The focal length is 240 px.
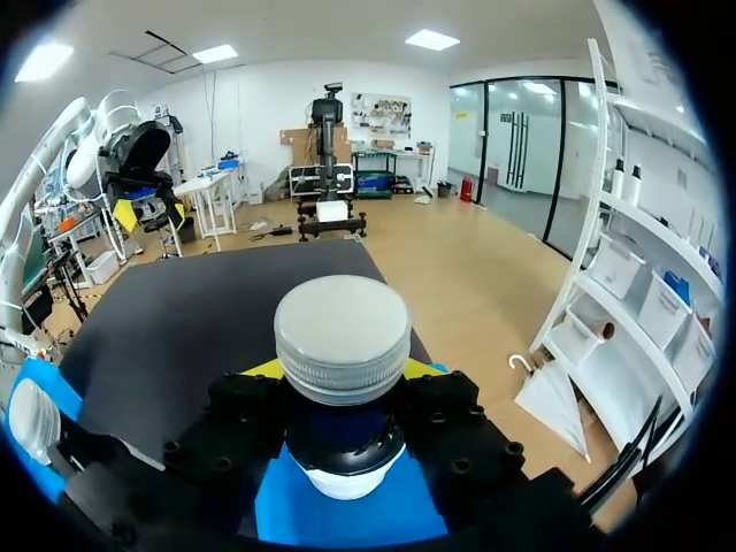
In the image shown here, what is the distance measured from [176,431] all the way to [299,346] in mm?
274

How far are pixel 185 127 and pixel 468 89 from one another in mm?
5082

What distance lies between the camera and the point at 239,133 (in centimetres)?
326.7

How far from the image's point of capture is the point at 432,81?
136.37 inches

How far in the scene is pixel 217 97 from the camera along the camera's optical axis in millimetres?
2821

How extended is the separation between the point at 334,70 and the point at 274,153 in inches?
71.37

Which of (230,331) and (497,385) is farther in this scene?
(497,385)

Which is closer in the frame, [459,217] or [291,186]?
[459,217]

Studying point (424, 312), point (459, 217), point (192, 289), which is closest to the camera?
point (192, 289)

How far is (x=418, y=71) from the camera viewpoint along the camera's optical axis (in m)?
3.329

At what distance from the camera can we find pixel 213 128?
306.9 centimetres

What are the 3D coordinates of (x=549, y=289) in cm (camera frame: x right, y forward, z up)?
(174.2, 166.2, -18.0)

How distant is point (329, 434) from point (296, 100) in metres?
4.367

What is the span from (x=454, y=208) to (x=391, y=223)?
4.327ft

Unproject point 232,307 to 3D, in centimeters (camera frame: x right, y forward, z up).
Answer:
(-20.7, 37.4, -6.5)

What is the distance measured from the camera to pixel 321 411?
0.078m

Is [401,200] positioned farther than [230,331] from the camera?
Yes

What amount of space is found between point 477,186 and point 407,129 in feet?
5.454

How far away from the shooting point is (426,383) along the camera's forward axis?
0.270ft

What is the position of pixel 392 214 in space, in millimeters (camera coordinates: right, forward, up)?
(501, 3120, 718)

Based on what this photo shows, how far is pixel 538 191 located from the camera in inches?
99.63

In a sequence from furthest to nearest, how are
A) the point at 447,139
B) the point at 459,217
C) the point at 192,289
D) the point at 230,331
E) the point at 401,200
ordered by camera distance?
the point at 447,139 > the point at 401,200 > the point at 459,217 > the point at 192,289 > the point at 230,331

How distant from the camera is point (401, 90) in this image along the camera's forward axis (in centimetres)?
349.8
